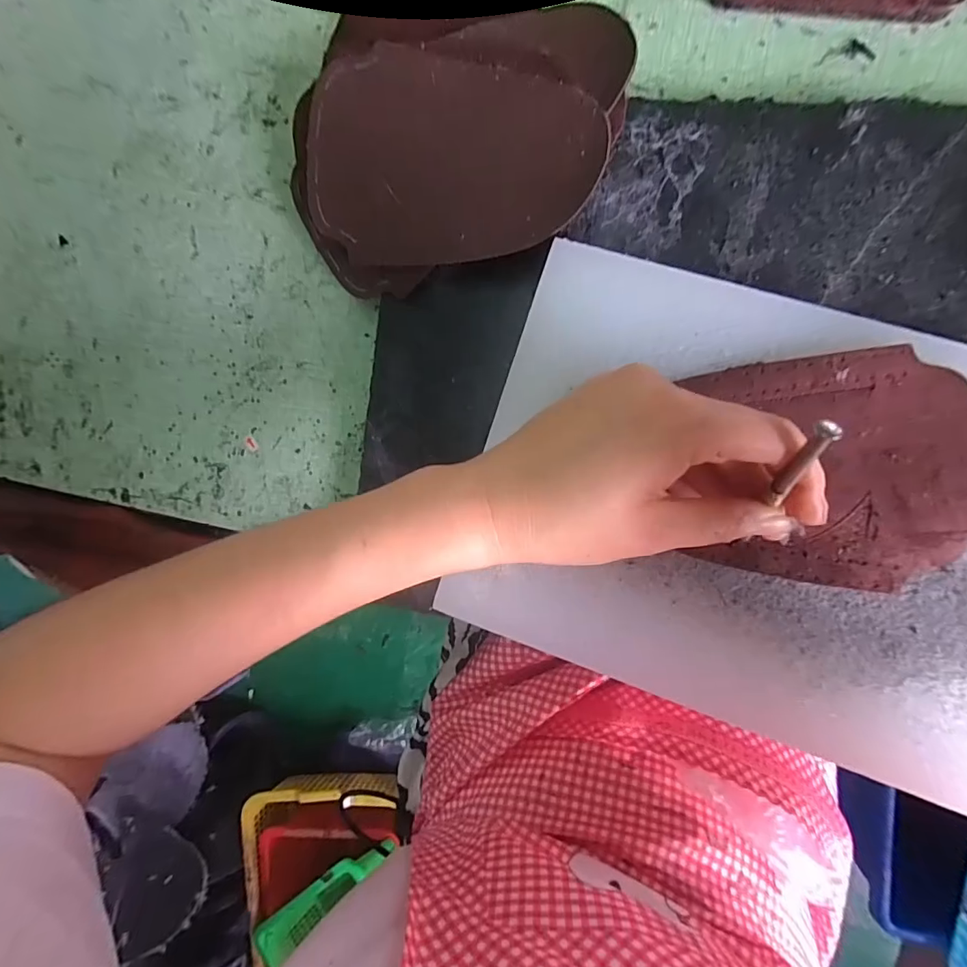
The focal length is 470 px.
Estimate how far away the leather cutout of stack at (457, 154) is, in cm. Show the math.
Edge pixels: (306, 154), (609, 154)
Actual size ≈ 15.7 cm
Size in pixels = 609 − 306 = 303 px
Distance = focal length × actual size / size in pixels = 470 × 15.7 / 303 = 24.4 cm
